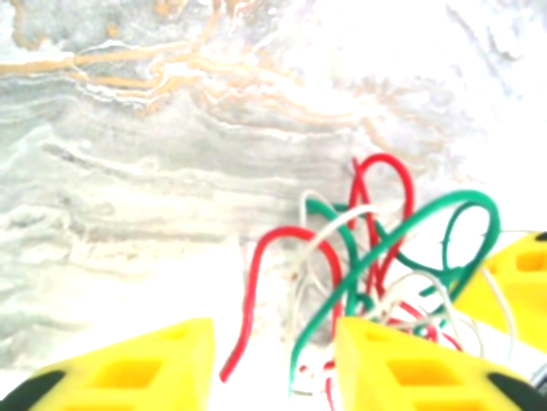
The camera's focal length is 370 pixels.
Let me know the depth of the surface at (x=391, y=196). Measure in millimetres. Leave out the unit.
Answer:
165
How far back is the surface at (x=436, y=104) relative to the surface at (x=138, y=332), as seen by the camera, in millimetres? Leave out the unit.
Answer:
67
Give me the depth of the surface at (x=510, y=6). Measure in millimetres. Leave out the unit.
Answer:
198
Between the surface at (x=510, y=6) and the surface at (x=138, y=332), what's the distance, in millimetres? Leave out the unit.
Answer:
241
